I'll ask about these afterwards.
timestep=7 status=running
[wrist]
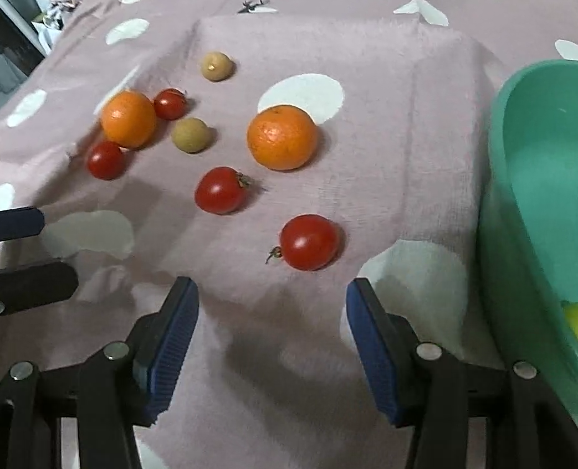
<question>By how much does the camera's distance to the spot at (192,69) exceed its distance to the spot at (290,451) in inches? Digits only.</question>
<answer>7.0</answer>
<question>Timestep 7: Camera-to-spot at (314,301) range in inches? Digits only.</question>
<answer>6.6</answer>
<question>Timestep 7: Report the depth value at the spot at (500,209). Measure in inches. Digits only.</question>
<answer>3.9</answer>
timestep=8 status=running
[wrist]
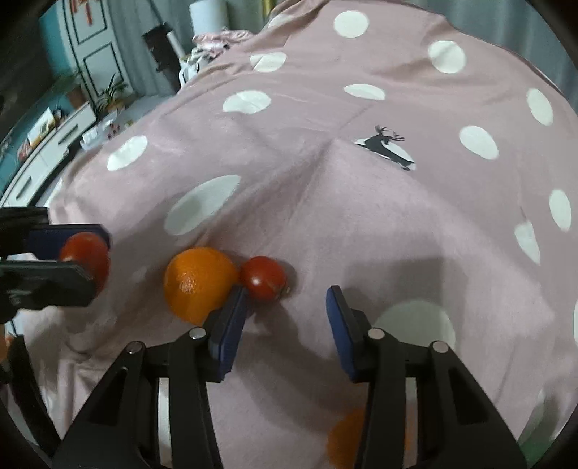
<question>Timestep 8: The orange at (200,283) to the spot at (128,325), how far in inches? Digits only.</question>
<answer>2.8</answer>
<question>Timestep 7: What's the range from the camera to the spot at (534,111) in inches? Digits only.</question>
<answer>5.8</answer>
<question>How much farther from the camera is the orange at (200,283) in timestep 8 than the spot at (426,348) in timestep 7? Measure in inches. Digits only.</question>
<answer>1.1</answer>
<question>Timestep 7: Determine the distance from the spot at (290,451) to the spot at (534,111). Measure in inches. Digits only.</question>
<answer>8.2</answer>
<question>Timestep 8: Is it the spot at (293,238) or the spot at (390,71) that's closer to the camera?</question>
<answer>spot at (293,238)</answer>
